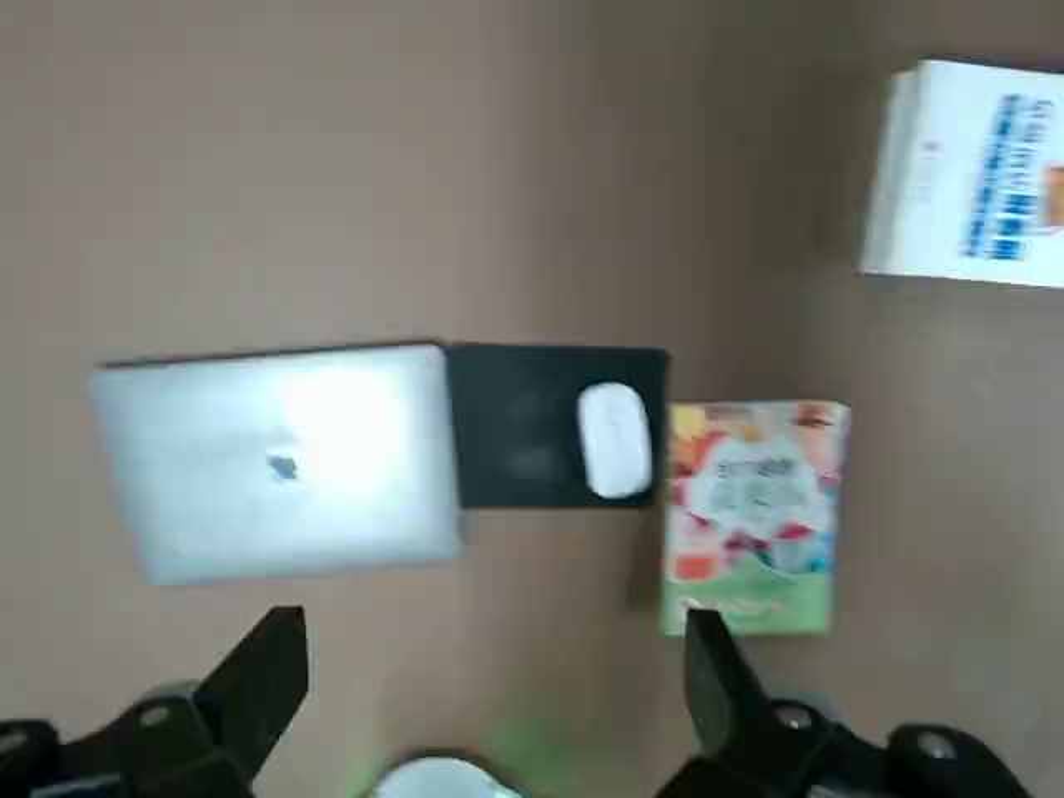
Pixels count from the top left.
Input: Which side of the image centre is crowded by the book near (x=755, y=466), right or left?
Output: Right.
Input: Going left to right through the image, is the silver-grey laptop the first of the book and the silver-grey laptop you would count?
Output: Yes.
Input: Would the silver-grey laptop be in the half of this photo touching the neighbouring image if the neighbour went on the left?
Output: Yes.
